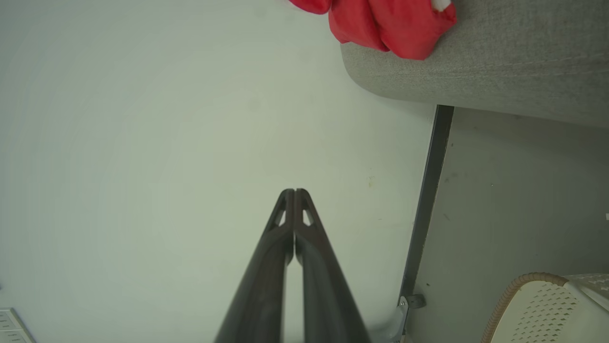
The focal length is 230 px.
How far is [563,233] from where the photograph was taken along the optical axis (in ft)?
1.234

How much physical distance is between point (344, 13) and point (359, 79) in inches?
8.27

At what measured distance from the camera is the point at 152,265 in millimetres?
641

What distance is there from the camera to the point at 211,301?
0.741 m

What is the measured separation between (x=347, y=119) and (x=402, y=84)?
0.288m

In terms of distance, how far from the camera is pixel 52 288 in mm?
610

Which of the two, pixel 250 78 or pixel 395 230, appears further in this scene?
pixel 395 230

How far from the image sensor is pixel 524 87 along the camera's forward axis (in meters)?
0.144

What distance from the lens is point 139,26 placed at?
41.7 centimetres

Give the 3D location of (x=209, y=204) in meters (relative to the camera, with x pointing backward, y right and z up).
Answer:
(-0.600, -0.246, -0.040)

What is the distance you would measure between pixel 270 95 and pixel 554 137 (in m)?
0.529

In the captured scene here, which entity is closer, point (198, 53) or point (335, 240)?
point (198, 53)

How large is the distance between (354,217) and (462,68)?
0.546 m

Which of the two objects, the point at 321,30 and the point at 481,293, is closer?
the point at 321,30

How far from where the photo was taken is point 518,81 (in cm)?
14.3

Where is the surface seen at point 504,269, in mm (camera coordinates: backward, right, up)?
(-494, 436, -177)

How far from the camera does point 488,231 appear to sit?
52.7 centimetres
